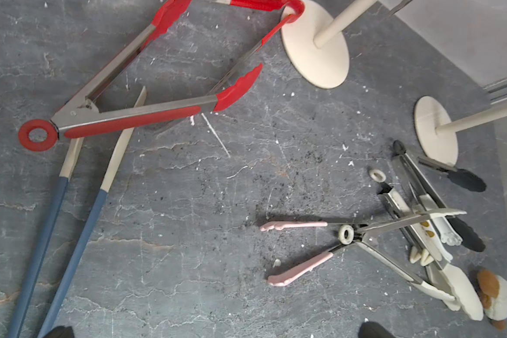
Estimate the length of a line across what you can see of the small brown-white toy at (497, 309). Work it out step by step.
Physical size ~ 9.7 cm
Edges: (494, 274), (499, 329)
Size in pixels = sqrt((499 - 494)**2 + (329 - 274)**2) = 55 px
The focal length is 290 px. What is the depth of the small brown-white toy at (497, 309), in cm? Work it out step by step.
Depth = focal length * physical size / size in pixels = 290 * 9.7 / 55 = 51.1 cm
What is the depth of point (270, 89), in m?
0.390
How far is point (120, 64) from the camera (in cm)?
26.0
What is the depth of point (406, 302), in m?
0.428
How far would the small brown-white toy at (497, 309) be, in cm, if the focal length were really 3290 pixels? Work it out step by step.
Depth = focal length * physical size / size in pixels = 3290 * 9.7 / 55 = 580.2 cm
